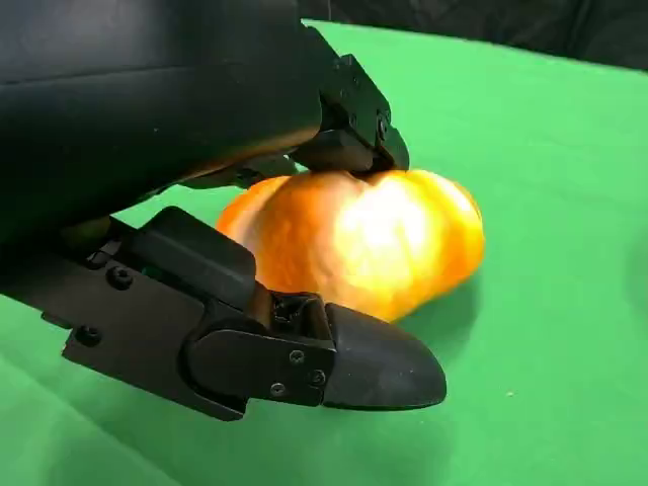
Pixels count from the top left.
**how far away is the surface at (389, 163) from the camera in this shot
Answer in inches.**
That's 5.7 inches.

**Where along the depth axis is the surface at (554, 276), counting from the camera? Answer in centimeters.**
Its depth is about 18.4 centimeters.

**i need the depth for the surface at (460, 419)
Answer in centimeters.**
That's 13.5 centimeters.

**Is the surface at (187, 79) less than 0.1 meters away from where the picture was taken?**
Yes

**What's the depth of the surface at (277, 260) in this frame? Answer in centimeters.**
About 13.2 centimeters.

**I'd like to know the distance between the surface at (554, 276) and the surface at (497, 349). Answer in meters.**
Just about 0.056 meters.

